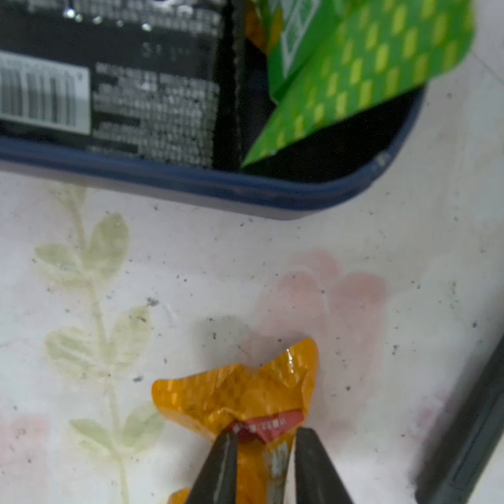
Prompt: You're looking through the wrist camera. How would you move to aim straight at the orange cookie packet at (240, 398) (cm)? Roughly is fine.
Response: left: 1 cm, up: 1 cm

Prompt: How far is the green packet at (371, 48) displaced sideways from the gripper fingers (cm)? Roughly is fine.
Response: right: 2 cm

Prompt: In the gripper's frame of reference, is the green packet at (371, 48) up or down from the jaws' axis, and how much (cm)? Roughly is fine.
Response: up: 10 cm

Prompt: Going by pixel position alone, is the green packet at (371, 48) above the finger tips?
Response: yes

